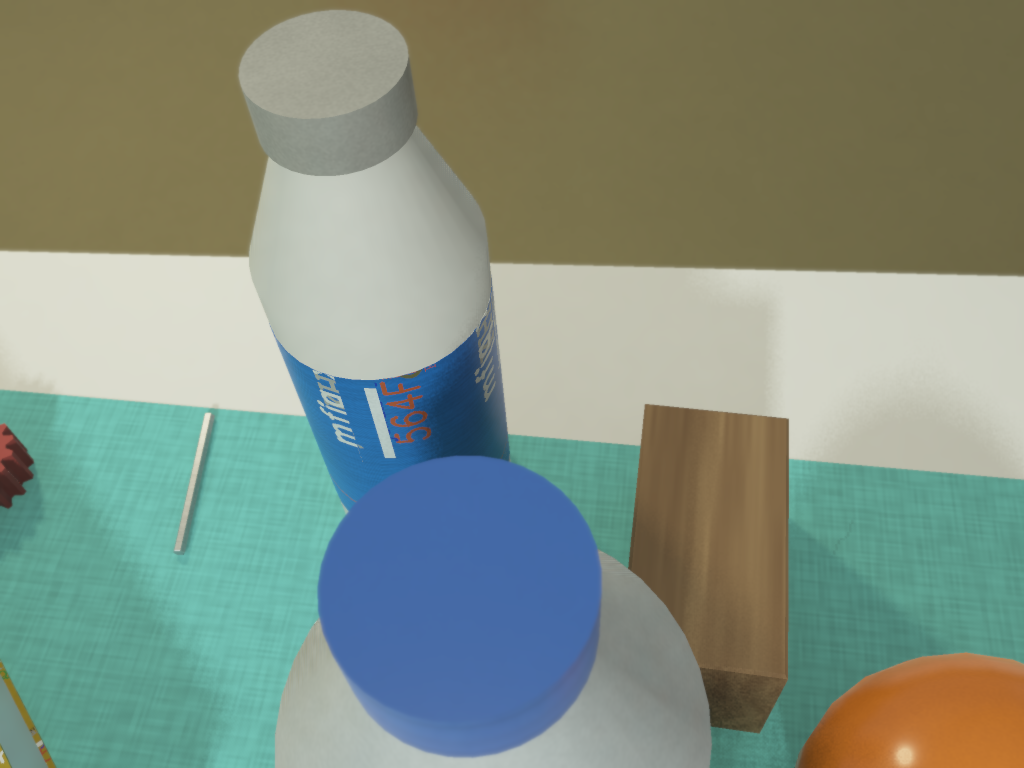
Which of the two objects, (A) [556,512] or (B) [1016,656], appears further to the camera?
(B) [1016,656]

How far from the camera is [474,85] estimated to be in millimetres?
1505

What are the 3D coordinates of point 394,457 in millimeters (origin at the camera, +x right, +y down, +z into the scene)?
(-28, 17, 239)

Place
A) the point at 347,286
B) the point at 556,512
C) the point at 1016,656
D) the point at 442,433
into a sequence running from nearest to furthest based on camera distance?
1. the point at 556,512
2. the point at 347,286
3. the point at 442,433
4. the point at 1016,656

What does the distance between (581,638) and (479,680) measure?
0.011m

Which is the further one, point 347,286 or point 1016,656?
point 1016,656

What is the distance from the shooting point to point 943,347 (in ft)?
1.051

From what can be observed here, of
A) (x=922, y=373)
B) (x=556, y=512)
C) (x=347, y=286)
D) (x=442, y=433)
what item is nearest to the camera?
(x=556, y=512)

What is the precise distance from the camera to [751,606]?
0.752ft

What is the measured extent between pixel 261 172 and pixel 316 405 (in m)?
1.267

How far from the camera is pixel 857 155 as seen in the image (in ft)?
4.524

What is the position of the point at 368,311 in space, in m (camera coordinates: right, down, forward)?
(-0.028, -0.014, 0.198)

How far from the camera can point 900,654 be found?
0.265 m

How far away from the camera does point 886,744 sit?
0.192m

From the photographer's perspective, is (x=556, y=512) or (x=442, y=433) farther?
(x=442, y=433)

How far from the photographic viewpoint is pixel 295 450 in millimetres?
310

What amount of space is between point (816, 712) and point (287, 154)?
0.189 m

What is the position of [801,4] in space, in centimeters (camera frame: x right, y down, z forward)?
(45.3, -59.4, 157.7)

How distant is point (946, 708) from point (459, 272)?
12.7cm

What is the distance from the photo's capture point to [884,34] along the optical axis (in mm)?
1524

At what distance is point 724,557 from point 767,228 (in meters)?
1.137

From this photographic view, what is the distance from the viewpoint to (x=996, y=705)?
0.191m
